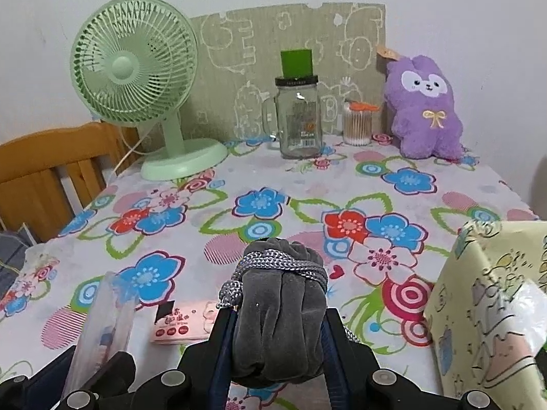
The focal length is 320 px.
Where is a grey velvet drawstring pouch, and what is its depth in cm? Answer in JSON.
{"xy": [280, 314], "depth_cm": 10.6}
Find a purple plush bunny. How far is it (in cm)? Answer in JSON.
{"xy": [426, 127], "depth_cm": 46.8}
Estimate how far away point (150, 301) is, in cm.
28.1
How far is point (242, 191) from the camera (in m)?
0.45
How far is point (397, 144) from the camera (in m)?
0.56
